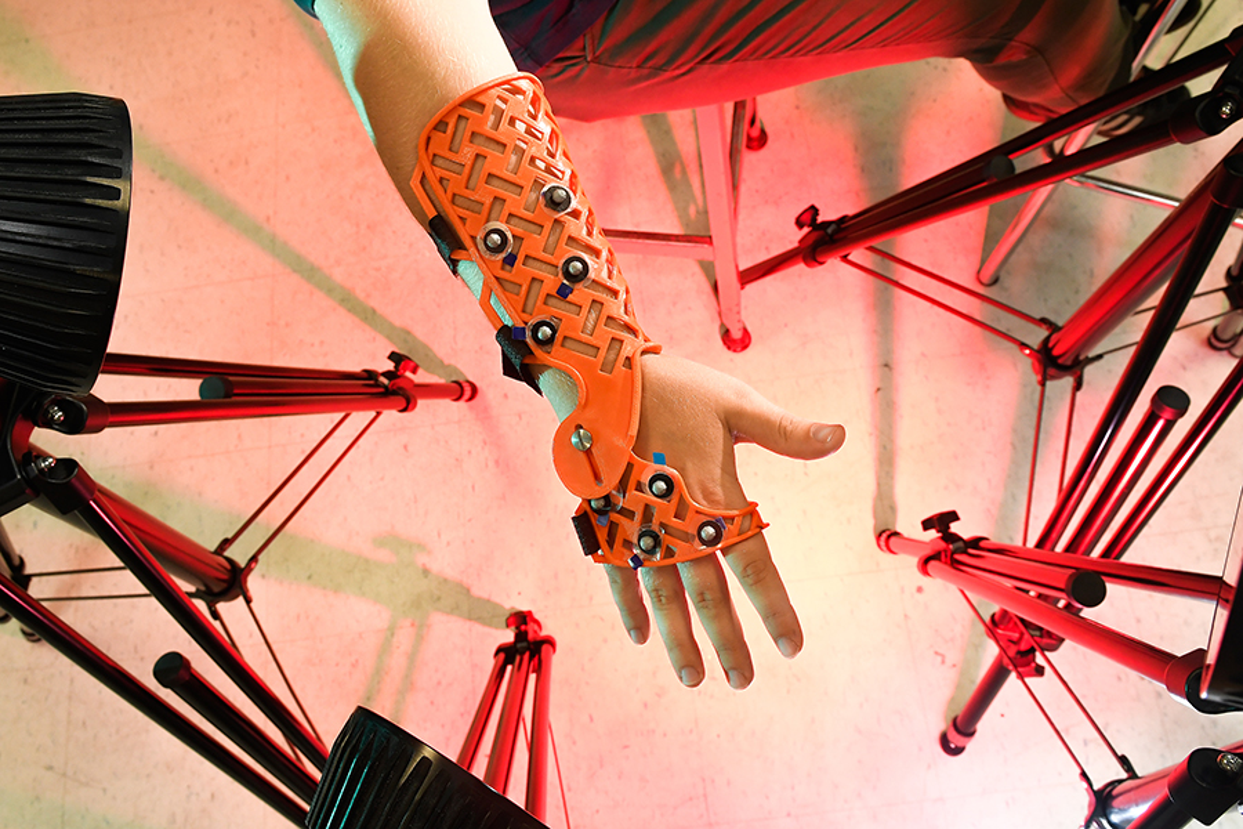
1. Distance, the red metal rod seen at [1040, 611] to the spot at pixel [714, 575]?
37.3 centimeters
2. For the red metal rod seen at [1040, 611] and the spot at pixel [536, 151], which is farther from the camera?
the red metal rod seen at [1040, 611]
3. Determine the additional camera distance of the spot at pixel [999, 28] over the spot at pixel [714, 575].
23.0 centimeters
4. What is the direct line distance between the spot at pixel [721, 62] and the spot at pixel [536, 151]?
34.3 centimeters
